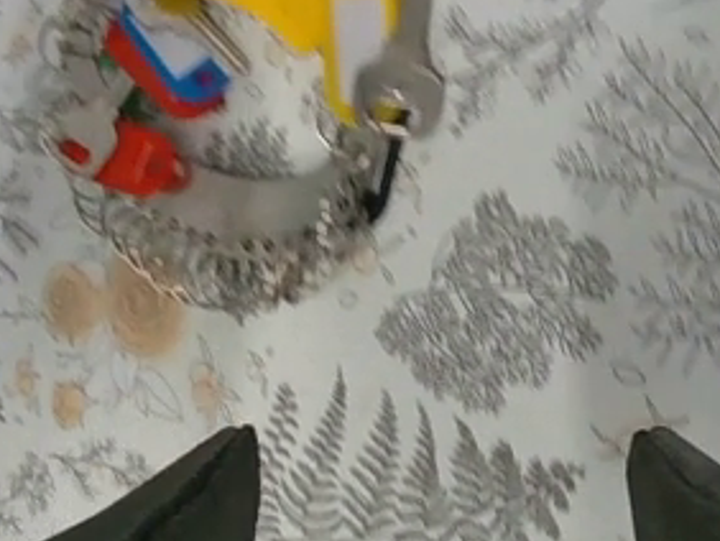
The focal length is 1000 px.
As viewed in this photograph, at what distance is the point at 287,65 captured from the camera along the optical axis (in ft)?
1.03

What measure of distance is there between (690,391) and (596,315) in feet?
0.10

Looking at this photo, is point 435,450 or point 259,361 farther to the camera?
point 259,361

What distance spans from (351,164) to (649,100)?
0.09m

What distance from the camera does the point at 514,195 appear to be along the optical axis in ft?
0.87

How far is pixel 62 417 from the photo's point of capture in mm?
383

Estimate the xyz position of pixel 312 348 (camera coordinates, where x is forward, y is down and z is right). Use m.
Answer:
(0.309, 0.024, -0.014)

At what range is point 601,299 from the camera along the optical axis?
0.25 m

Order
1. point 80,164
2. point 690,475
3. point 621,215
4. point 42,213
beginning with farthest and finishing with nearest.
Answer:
point 42,213 → point 80,164 → point 621,215 → point 690,475

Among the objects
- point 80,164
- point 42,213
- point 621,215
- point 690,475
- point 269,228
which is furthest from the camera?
point 42,213

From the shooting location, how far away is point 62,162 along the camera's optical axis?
344 mm

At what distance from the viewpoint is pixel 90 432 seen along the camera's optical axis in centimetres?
37.3

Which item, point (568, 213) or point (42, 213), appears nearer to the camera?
point (568, 213)

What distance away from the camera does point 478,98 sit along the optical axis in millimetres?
272

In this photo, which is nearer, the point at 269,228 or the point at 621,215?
the point at 621,215

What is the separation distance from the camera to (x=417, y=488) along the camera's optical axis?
286mm

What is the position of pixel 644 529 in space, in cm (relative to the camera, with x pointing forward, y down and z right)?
(13.3, 3.6, 3.9)

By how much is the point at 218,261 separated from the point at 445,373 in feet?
0.30

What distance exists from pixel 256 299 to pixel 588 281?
0.12 meters

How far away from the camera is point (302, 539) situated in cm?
31.2

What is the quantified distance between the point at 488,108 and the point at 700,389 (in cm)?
9.4

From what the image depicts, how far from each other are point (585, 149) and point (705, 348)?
5.9 cm

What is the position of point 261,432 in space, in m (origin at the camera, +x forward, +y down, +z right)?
(0.322, 0.052, -0.031)
